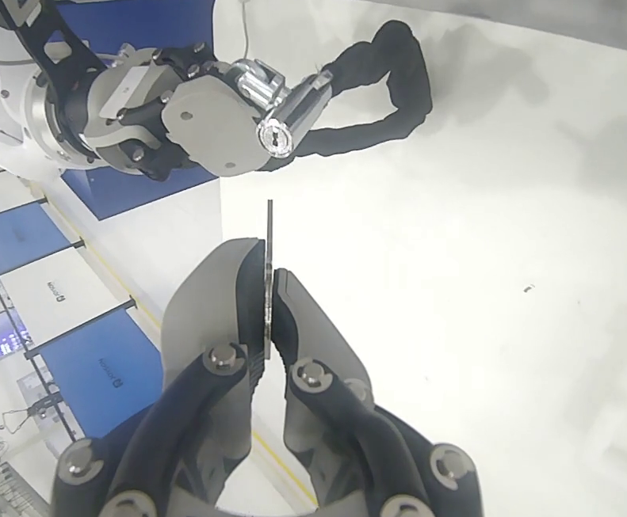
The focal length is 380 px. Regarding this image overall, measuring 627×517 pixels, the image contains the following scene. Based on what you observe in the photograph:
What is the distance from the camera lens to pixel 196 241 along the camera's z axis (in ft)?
7.761

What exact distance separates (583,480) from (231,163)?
50.8 centimetres

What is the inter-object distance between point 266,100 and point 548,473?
1.729 ft

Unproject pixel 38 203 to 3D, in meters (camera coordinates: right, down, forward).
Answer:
(-3.947, -0.806, 4.997)

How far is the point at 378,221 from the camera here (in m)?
0.490

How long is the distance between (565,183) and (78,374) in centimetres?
395.3

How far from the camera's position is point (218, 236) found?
7.079 ft

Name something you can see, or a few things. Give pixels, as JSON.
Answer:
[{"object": "thin metal key", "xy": [269, 246]}]

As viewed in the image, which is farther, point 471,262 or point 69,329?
point 69,329

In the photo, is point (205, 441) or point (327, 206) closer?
point (205, 441)

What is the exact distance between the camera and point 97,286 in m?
4.144

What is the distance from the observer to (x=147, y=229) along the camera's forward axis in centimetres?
290.3

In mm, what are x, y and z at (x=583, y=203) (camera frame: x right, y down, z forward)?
(221, -45, 332)

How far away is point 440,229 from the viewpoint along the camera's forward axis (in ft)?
1.428

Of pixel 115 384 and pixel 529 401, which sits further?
pixel 115 384

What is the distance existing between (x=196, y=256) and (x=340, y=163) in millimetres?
2126

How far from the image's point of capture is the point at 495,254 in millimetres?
404

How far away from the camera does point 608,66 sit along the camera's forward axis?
288 mm
